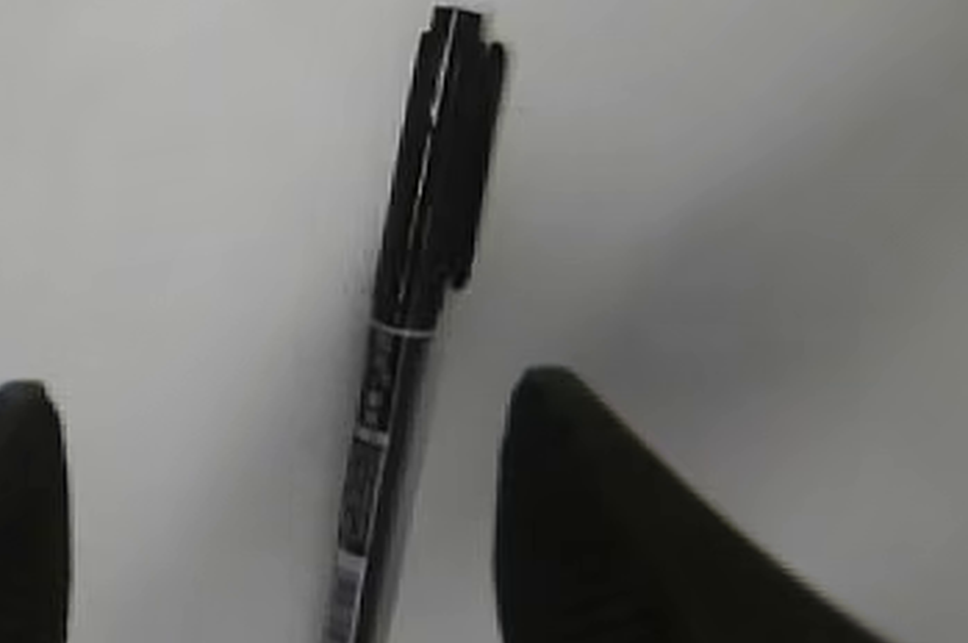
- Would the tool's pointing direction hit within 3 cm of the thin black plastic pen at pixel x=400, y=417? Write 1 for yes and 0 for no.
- 0
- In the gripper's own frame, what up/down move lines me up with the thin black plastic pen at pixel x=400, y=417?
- down: 4.3 cm
